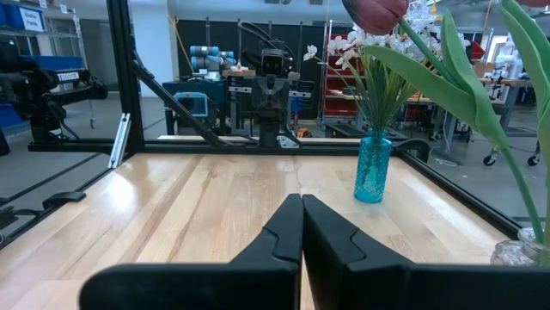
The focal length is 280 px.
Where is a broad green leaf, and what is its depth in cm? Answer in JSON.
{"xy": [451, 98], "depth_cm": 18.8}
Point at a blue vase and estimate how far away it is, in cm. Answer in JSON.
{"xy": [375, 151], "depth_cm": 49.0}
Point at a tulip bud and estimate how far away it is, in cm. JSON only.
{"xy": [376, 14], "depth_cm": 20.3}
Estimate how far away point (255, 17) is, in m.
4.491
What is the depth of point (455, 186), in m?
0.551
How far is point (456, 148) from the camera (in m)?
3.725
